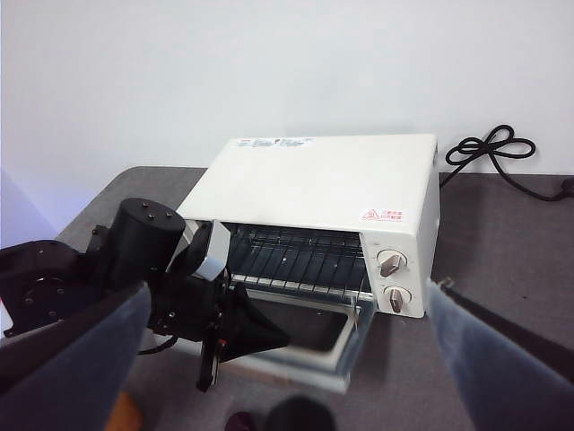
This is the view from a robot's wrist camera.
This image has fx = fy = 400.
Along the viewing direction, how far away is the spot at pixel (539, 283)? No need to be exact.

Depth: 60 centimeters.

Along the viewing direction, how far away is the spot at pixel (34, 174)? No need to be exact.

Depth: 138 centimeters.

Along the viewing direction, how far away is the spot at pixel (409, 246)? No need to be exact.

Depth: 48 centimeters.

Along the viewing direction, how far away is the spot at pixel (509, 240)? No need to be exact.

Depth: 67 centimeters.

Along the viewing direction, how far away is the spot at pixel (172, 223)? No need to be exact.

Depth: 35 centimeters.

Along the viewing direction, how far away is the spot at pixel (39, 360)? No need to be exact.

Depth: 8 centimeters.

